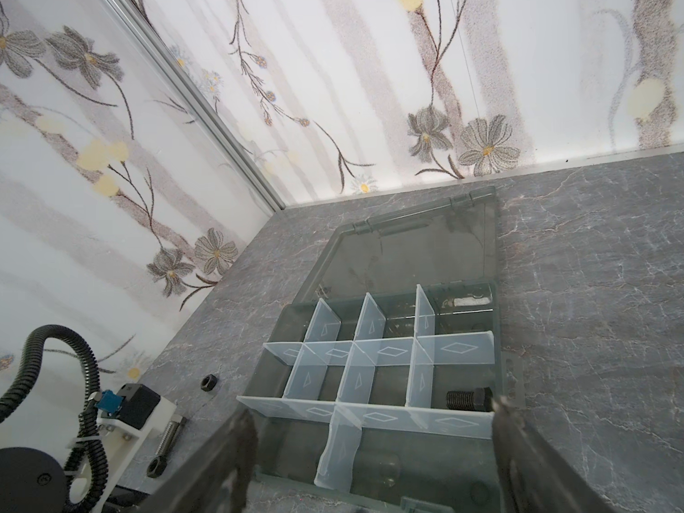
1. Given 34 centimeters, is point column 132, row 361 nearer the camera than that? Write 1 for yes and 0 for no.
0
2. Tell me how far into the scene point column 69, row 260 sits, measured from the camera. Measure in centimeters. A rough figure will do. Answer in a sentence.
In camera coordinates, point column 69, row 260 has a depth of 62 centimeters.
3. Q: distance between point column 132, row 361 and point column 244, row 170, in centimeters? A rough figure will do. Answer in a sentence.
The segment joining point column 132, row 361 and point column 244, row 170 has a length of 48 centimeters.
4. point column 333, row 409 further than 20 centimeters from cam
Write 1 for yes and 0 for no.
1
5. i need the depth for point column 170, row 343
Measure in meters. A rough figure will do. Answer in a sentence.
The estimated depth of point column 170, row 343 from the camera is 0.69 meters.
